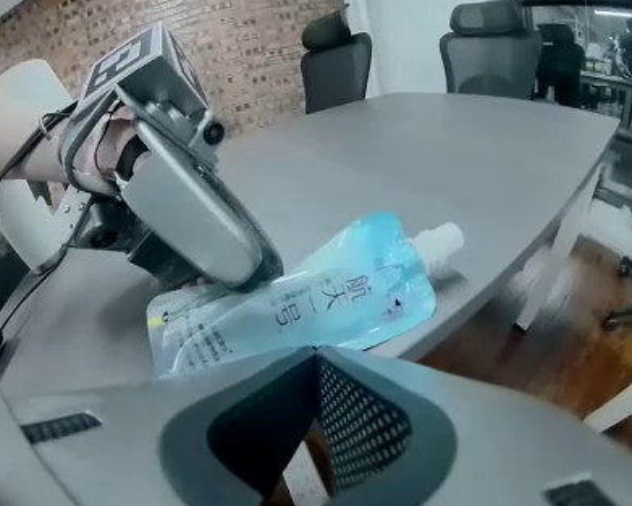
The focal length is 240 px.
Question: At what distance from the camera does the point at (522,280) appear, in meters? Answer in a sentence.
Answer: In this image, the depth of the point at (522,280) is roughly 0.907m.

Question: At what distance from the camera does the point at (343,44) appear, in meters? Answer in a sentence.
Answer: In this image, the depth of the point at (343,44) is roughly 0.819m.

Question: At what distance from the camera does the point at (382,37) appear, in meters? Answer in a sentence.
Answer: In this image, the depth of the point at (382,37) is roughly 1.396m.

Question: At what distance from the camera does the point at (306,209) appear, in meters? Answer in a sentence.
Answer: In this image, the depth of the point at (306,209) is roughly 0.239m.

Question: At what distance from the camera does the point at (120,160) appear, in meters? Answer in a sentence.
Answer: In this image, the depth of the point at (120,160) is roughly 0.105m.

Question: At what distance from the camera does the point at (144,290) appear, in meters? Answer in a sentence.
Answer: In this image, the depth of the point at (144,290) is roughly 0.194m.

